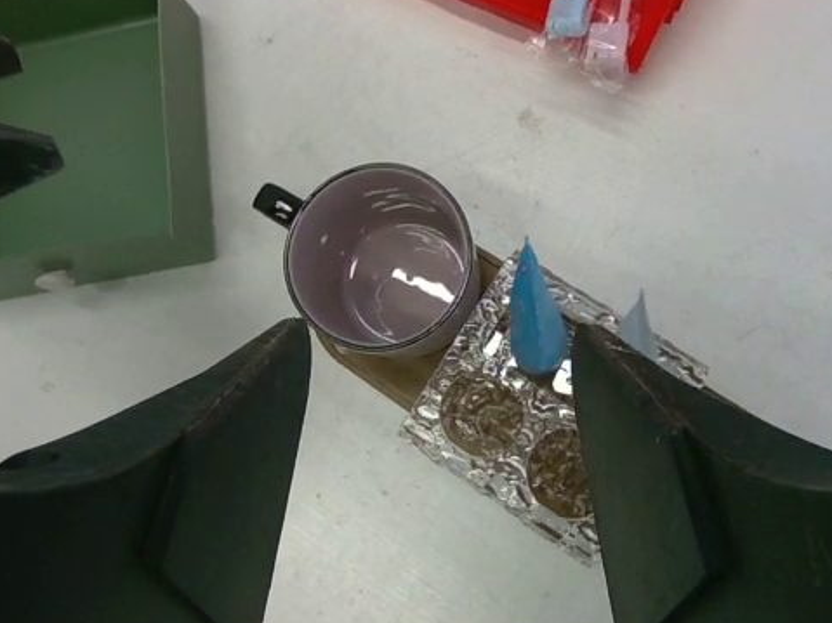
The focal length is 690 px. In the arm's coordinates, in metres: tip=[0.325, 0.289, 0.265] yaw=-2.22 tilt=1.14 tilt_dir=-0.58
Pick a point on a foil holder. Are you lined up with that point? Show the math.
Foil holder: pixel (492, 422)
Going straight down, the gripper lands at: (492, 387)
Error right in the picture ~ -0.001 m
Error up in the picture ~ -0.016 m
Picture right, in the arm's axes = (cos(yaw), sin(yaw)) = (cos(-2.22), sin(-2.22)) = (-0.605, -0.797)
Picture up, in the arm's axes = (-sin(yaw), cos(yaw)) = (0.797, -0.605)
Move = error right * picture right + error up * picture up = -0.001 * (-0.605, -0.797) + (-0.016) * (0.797, -0.605) = (-0.012, 0.010) m
Goal = tip + move = (0.325, 0.289) + (-0.012, 0.010) = (0.313, 0.299) m
Distance to move = sqrt((-0.012)**2 + 0.010**2) = 0.016 m
Lined up (within 0.02 m)? 0.016 < 0.02, so yes
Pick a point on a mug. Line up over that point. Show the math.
Mug: pixel (382, 278)
Going straight down, the gripper lands at: (492, 387)
Error right in the picture ~ -0.069 m
Error up in the picture ~ 0.068 m
Picture right, in the arm's axes = (cos(yaw), sin(yaw)) = (cos(-2.22), sin(-2.22)) = (-0.605, -0.797)
Picture up, in the arm's axes = (-sin(yaw), cos(yaw)) = (0.797, -0.605)
Move = error right * picture right + error up * picture up = -0.069 * (-0.605, -0.797) + 0.068 * (0.797, -0.605) = (0.096, 0.014) m
Goal = tip + move = (0.325, 0.289) + (0.096, 0.014) = (0.421, 0.303) m
Distance to move = sqrt(0.096**2 + 0.014**2) = 0.097 m
Lined up before moving (within 0.02 m)? 0.097 >= 0.02, so no
